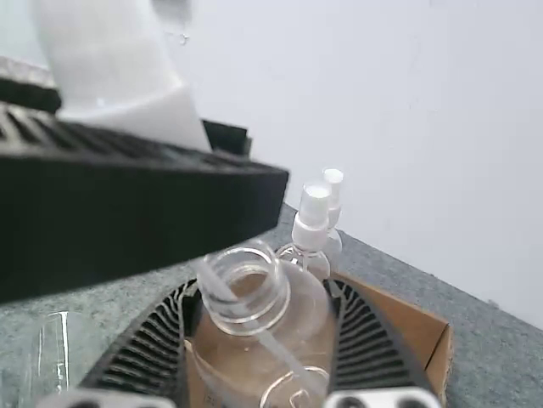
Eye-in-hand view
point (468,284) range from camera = 46.3 centimetres
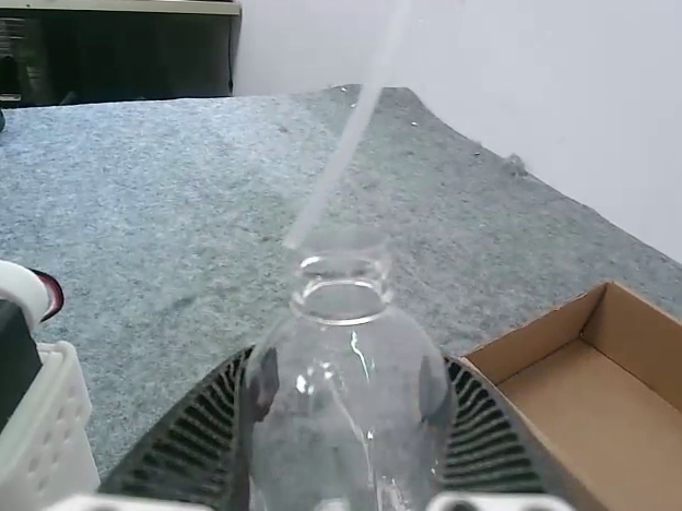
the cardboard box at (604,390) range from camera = 32.0 centimetres
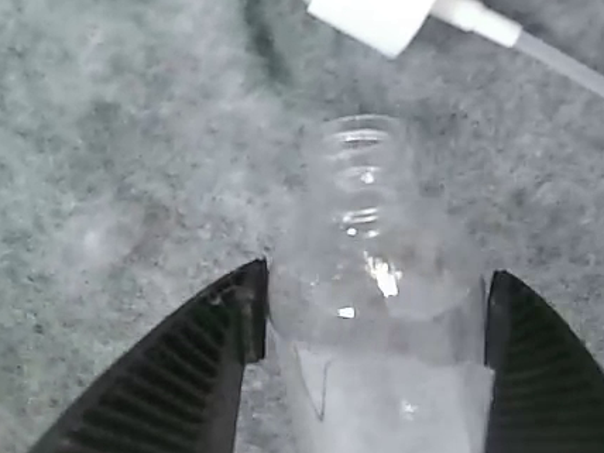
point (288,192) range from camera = 14.6 centimetres
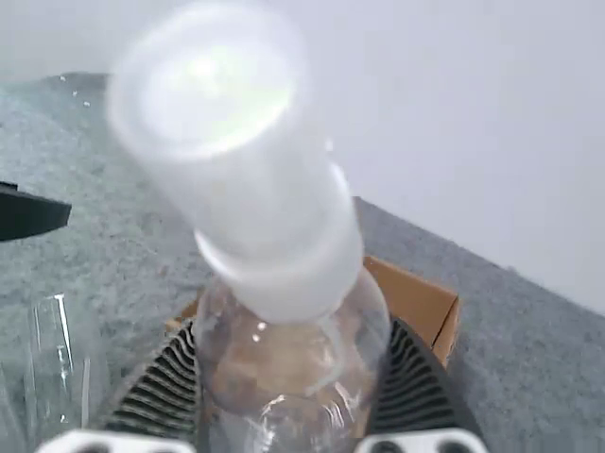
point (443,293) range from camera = 34.1 centimetres
